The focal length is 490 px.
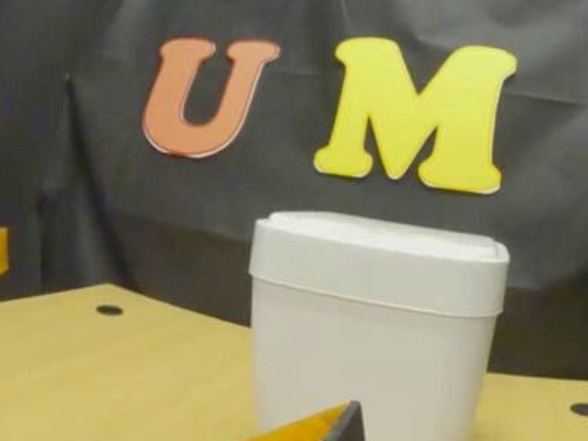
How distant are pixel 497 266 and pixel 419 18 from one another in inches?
28.21

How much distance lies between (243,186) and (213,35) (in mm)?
412

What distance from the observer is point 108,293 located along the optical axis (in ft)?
3.362

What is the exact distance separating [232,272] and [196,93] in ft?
1.427

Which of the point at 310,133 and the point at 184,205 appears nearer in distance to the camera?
the point at 310,133

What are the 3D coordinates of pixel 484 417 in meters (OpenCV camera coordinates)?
(0.239, 0.317, 0.579)

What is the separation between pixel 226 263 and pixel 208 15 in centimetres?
63.4

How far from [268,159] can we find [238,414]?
0.542 metres

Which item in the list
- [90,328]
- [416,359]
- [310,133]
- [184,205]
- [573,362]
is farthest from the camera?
[184,205]

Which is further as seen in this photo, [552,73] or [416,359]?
[552,73]

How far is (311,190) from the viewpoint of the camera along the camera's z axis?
896 millimetres

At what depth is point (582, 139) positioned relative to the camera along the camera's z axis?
0.688 m

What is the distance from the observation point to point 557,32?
72.4 centimetres

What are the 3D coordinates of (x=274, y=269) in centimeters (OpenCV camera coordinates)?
(-1.6, 4.1, 36.4)

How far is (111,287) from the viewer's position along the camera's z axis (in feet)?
3.523

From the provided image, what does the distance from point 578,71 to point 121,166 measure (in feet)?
3.230

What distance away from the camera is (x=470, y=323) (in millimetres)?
314

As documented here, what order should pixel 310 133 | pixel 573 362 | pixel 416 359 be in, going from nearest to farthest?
pixel 416 359, pixel 573 362, pixel 310 133

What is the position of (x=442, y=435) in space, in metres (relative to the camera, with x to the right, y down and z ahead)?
(0.099, 0.191, 0.327)

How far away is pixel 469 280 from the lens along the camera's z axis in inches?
12.20

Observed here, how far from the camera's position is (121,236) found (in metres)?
1.071

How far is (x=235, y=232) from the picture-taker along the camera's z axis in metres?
0.942

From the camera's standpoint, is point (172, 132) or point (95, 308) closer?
point (95, 308)
